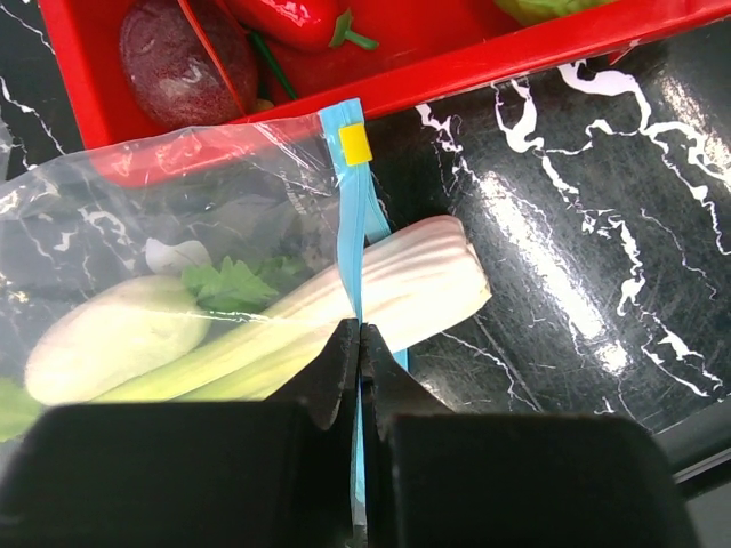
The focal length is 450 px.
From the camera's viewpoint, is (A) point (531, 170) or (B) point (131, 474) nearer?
(B) point (131, 474)

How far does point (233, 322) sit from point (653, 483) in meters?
0.24

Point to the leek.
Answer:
[423,280]

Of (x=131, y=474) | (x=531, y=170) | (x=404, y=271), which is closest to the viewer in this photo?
(x=131, y=474)

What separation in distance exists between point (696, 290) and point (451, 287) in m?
0.13

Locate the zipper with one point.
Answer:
(348,206)

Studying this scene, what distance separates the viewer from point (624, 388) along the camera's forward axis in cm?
24.4

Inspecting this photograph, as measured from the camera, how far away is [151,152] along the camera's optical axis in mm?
192

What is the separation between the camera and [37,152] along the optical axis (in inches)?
11.21

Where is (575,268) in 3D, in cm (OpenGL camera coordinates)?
(11.1, 0.5, -23.8)

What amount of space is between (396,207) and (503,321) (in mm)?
87

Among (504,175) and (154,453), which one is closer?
(154,453)

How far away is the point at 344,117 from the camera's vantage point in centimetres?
16.3

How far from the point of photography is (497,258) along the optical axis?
24.4cm

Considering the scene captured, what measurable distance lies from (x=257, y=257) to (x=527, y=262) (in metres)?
0.15

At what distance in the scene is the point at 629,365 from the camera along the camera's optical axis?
0.24 metres

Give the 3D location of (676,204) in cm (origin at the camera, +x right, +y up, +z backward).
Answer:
(15.7, 3.7, -22.3)

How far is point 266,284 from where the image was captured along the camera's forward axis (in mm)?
253

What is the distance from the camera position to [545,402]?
9.97 inches
